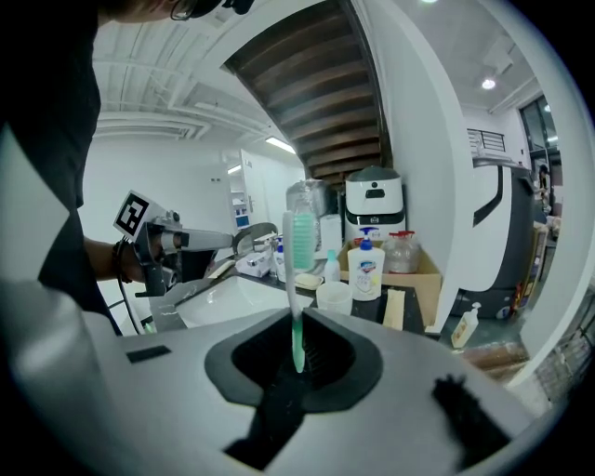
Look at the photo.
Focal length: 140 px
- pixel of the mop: no mop in this image
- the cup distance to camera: 0.29 m
